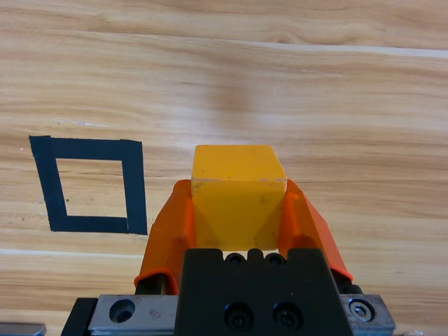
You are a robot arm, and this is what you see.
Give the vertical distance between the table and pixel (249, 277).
Around 183 mm
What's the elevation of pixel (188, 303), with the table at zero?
Around 190 mm
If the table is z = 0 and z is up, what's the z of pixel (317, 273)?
Around 182 mm
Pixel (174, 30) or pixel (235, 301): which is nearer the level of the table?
Pixel (174, 30)
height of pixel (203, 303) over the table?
Around 190 mm
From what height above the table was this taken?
Around 239 mm
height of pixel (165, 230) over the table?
Around 151 mm
